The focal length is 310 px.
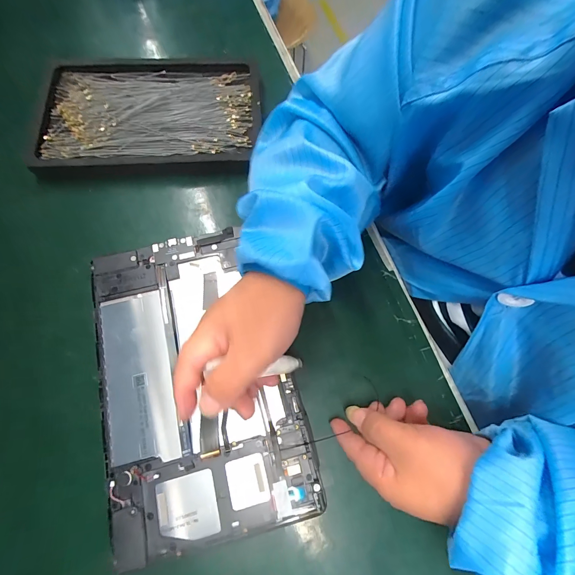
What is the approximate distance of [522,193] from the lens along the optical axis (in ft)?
0.578

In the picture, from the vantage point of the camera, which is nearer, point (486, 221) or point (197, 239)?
point (486, 221)

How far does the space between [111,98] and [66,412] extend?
0.330 metres

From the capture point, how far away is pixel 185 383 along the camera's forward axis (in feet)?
0.630

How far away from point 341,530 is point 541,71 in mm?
312

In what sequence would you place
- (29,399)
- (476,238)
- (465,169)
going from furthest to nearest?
(29,399) → (476,238) → (465,169)

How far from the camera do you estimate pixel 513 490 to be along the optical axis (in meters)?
0.164

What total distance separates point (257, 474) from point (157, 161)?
1.020 feet

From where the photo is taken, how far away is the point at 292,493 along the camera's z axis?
0.224m

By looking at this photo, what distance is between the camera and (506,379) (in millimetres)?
249

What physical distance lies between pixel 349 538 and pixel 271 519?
0.225 ft

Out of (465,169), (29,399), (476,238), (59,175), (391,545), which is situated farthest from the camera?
(59,175)

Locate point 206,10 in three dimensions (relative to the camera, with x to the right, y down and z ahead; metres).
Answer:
(-0.135, -0.463, 0.513)

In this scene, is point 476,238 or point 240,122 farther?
point 240,122

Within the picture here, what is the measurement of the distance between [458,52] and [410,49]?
33 mm

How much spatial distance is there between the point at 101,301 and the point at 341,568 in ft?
0.942

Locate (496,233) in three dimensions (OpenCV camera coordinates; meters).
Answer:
(0.135, -0.035, 0.197)

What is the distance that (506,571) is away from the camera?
0.152 meters

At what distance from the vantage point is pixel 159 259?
281mm

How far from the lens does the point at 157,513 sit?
220mm

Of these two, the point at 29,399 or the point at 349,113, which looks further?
the point at 29,399

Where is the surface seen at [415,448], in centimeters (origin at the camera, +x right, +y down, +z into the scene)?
(8.5, 10.6, 20.3)

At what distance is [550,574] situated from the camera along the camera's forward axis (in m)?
0.155
